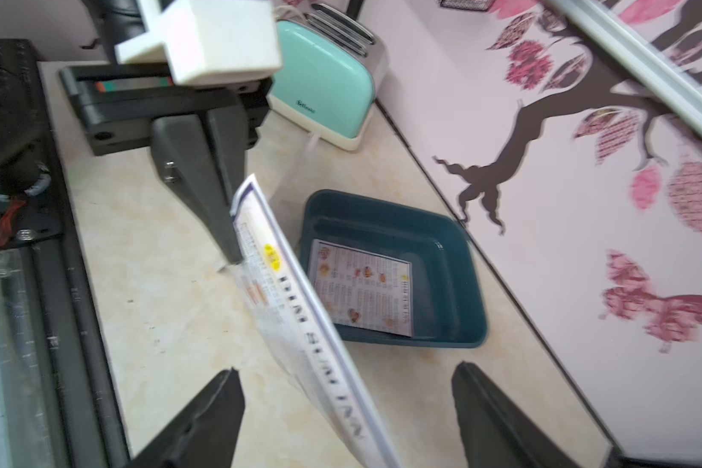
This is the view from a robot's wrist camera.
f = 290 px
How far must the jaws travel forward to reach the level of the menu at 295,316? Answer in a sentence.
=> Ignoring sideways offset, the menu at 295,316 is ahead of the fingertips along the gripper's pointing direction by 5.1 cm.
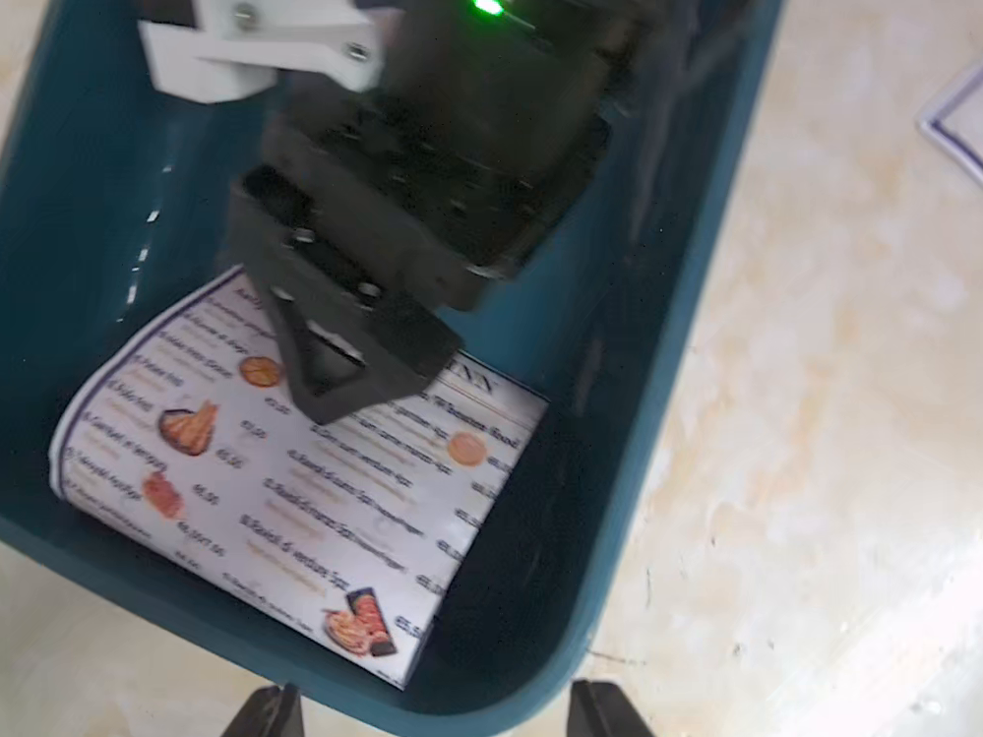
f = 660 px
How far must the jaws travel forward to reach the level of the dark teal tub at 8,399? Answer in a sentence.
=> Ignoring sideways offset, the dark teal tub at 8,399 is ahead of the fingertips along the gripper's pointing direction by 15.6 cm.
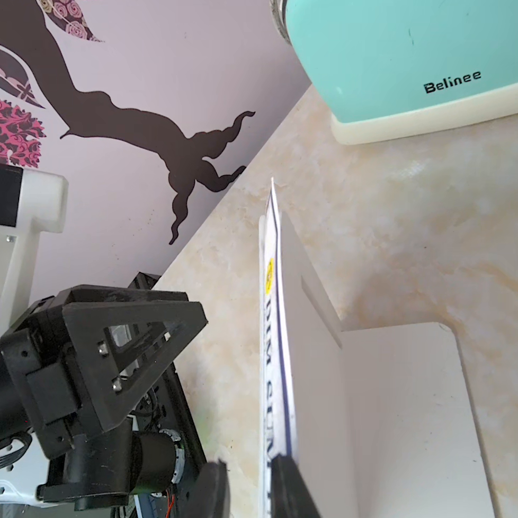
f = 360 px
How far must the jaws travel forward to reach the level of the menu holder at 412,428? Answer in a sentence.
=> Ignoring sideways offset, the menu holder at 412,428 is ahead of the fingertips along the gripper's pointing direction by 15.0 cm.
